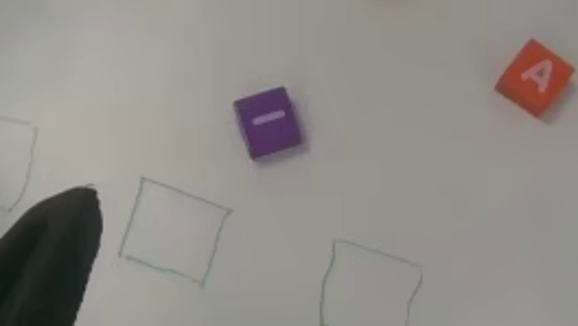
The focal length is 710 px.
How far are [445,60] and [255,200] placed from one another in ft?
0.439

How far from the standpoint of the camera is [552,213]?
0.382m

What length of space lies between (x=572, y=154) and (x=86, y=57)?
0.278m

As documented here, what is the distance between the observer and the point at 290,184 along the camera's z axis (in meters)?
0.391

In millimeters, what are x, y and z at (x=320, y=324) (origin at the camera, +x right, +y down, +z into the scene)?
(17, 86, 369)

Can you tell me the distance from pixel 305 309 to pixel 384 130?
0.108m

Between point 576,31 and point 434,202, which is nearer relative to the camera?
point 434,202

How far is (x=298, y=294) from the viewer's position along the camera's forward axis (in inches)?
14.73

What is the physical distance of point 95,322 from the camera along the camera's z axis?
1.224 ft

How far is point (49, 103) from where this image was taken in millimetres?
410

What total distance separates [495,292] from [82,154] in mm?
238

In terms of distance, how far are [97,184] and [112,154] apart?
0.019 metres

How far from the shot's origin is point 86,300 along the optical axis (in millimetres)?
377

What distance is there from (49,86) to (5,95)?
0.025m

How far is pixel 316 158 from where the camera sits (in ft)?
1.296

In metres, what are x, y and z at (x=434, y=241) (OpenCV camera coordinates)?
(0.079, 0.043, 0.380)

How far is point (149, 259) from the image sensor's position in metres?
0.382

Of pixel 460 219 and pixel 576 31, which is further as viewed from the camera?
pixel 576 31

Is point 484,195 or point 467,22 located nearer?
point 484,195

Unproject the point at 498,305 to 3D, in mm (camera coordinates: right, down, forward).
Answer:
(111, 76, 369)

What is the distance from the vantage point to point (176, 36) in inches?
16.47
